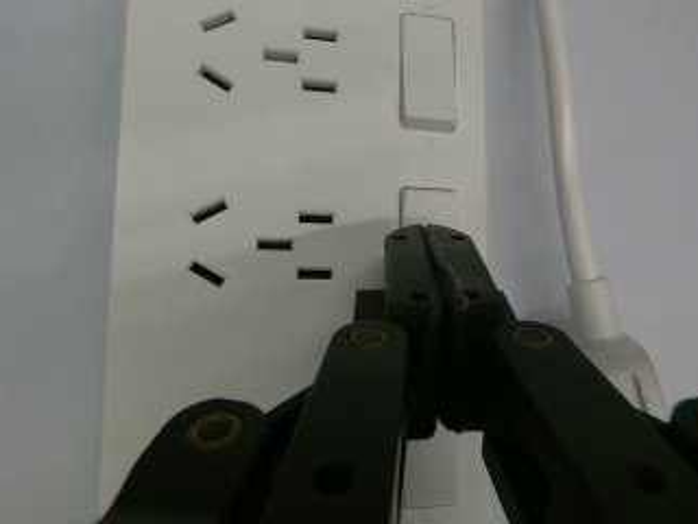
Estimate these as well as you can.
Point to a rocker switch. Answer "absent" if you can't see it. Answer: [426, 201]
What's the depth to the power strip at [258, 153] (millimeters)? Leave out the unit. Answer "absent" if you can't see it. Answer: 109
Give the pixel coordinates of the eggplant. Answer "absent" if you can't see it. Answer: absent
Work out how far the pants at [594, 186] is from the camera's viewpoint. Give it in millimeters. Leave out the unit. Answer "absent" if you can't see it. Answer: absent
